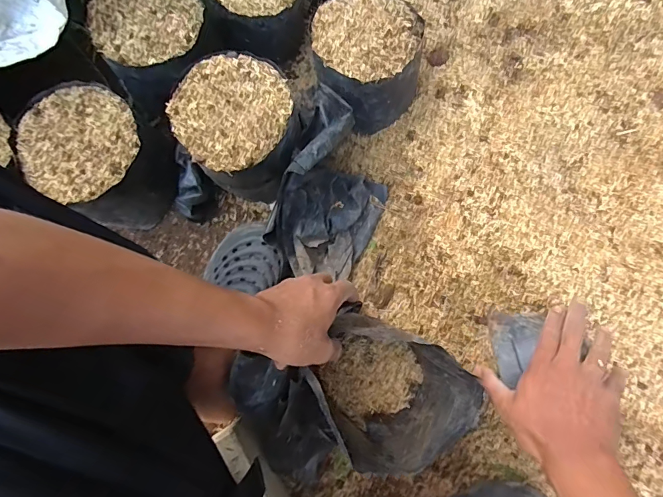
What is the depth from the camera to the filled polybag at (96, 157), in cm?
59.4
